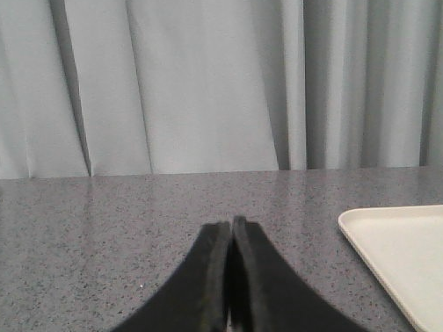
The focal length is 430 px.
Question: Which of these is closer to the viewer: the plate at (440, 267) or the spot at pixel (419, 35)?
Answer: The plate at (440, 267)

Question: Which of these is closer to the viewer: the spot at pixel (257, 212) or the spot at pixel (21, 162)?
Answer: The spot at pixel (257, 212)

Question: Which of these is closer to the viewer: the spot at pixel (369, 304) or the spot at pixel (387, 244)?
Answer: The spot at pixel (369, 304)

